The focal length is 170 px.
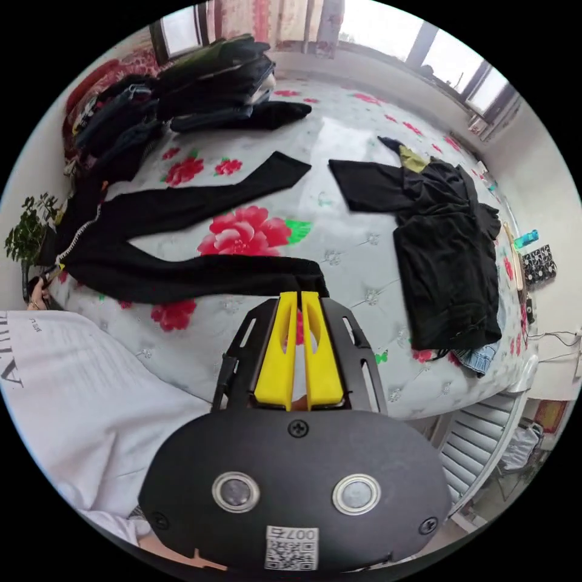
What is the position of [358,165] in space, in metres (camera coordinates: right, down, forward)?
(0.233, -0.444, 0.455)

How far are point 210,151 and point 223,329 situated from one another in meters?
0.640

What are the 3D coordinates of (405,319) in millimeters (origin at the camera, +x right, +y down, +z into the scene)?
(302, 61, 384)

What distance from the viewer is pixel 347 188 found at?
1.414 ft

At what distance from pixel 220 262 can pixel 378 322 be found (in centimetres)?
40.6

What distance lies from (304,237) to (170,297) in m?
0.368

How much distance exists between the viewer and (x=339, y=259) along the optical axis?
0.399m

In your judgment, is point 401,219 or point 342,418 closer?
point 342,418

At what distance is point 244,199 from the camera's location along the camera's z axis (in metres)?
0.419

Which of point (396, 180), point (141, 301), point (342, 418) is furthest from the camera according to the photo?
point (396, 180)

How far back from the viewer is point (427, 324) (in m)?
0.354

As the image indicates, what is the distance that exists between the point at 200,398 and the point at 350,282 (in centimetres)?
45.8

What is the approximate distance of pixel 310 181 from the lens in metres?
0.440

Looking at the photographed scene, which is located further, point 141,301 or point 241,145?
point 241,145

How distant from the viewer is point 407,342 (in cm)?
37.5

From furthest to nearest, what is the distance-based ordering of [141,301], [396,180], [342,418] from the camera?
[396,180] → [141,301] → [342,418]

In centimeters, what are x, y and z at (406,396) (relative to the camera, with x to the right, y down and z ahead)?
(31.3, 27.1, 34.8)

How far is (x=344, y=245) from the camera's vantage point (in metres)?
0.407

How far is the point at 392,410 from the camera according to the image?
34.0 cm

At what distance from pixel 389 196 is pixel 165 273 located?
2.279ft

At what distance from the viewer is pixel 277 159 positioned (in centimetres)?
45.3

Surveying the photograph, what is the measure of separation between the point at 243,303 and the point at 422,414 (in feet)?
2.006
